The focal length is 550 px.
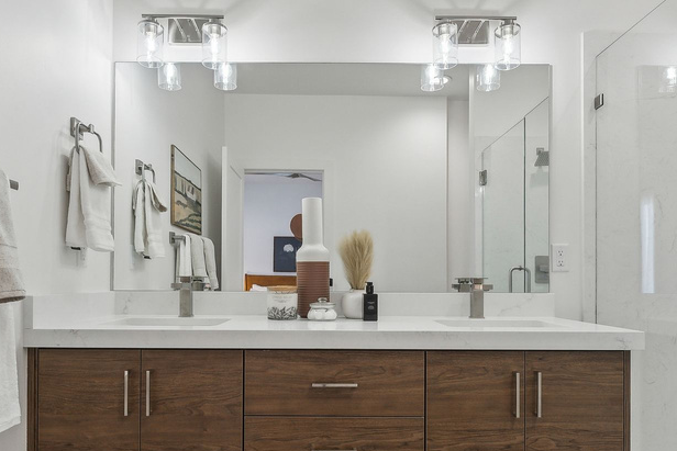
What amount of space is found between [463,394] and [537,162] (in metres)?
1.09

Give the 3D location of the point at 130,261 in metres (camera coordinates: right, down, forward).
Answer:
(-0.81, 0.14, 2.14)

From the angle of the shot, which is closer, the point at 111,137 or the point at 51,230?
the point at 51,230

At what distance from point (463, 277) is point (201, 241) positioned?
1035 mm

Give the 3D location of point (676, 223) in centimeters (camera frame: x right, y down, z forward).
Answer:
(111, 0, 186)

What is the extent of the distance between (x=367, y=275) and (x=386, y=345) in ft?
2.12

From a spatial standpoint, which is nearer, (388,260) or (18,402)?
(18,402)

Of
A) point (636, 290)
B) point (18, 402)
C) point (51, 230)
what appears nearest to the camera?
point (18, 402)

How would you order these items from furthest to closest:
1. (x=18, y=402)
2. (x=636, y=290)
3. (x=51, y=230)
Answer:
(x=636, y=290), (x=51, y=230), (x=18, y=402)

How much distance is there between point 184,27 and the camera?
2.22 m

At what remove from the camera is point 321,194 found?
2.20 metres

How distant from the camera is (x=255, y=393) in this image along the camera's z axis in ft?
4.99

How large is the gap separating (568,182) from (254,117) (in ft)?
4.17

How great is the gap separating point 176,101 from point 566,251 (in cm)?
166

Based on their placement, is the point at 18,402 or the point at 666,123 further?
the point at 666,123

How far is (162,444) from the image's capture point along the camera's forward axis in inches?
59.2

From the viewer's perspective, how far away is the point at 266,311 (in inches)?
85.4

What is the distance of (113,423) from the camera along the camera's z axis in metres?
1.51

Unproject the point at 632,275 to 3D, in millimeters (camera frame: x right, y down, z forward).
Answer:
(1059, 186, 2020)

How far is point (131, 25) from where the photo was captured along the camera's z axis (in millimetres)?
2235

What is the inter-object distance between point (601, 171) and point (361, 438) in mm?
1401

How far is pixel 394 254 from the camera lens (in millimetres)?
2192

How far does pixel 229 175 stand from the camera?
7.21ft
